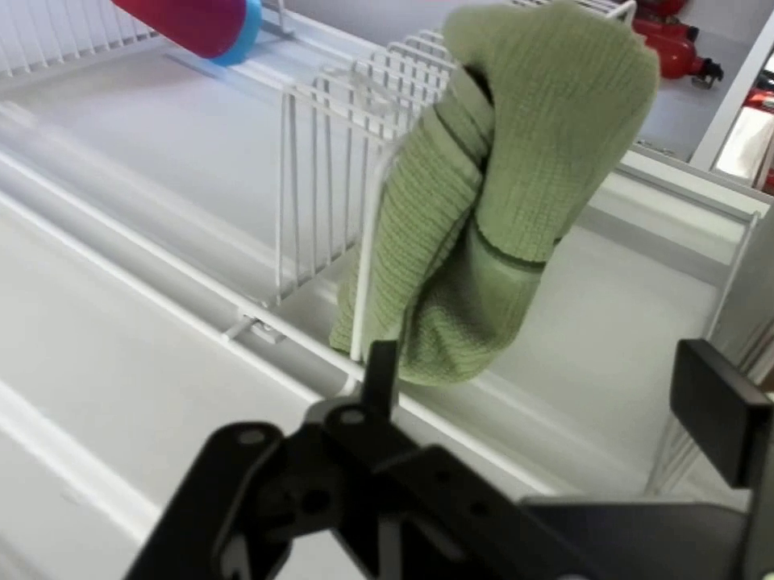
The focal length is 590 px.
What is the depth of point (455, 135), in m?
0.195
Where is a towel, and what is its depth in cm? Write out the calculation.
Location: (512, 150)
Edge pixels: (399, 152), (570, 226)
Size in the image = √((570 − 399)² + (226 − 152)²) = 186 px
Actual size ≈ 6.4 cm
Depth = focal length × actual size / size in the image = 590 × 6.4 / 186 = 20.3 cm
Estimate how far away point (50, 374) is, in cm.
27.1
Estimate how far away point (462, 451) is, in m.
0.263
